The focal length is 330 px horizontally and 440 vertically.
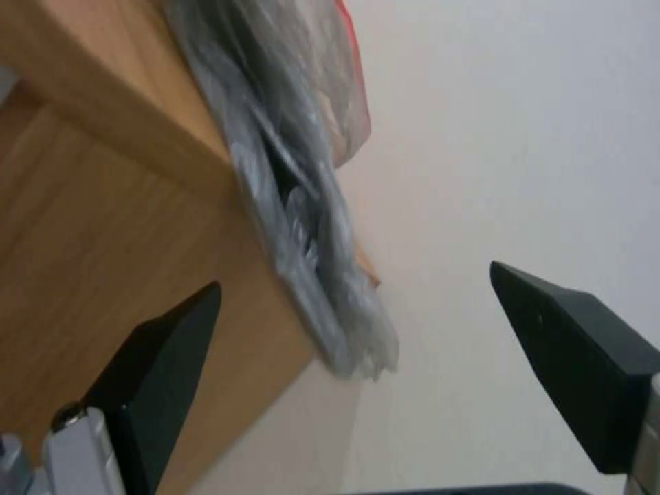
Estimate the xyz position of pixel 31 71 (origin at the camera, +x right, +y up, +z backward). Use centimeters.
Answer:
(-6.1, 2.8, -6.7)

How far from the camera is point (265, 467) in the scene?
381 millimetres

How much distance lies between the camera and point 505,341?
1.051ft

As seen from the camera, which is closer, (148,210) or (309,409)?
(148,210)

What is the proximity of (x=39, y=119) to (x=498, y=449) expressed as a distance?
1.187 feet

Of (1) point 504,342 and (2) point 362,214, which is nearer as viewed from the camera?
(1) point 504,342

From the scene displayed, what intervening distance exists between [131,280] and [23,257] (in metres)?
0.03

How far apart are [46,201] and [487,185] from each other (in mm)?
357

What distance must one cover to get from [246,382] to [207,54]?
0.686 ft

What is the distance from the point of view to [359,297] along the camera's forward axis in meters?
0.12

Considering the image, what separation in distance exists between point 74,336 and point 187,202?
5.7 cm

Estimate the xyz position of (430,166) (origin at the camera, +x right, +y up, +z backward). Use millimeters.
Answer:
(113, 71, -370)

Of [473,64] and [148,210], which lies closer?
[148,210]

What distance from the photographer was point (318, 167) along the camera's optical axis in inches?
4.87

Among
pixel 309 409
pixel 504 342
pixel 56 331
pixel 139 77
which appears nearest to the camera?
pixel 139 77

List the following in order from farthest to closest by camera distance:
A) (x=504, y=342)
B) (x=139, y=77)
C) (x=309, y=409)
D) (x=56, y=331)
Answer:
(x=309, y=409)
(x=504, y=342)
(x=56, y=331)
(x=139, y=77)

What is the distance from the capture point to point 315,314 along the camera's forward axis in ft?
0.36

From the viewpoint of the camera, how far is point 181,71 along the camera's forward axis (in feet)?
0.40

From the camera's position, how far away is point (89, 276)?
0.352 feet

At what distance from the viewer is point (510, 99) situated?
352mm

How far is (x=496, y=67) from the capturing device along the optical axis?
1.186 feet

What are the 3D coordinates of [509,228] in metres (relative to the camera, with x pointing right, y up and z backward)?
(0.181, 0.017, -0.334)

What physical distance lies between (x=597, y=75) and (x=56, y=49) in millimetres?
427
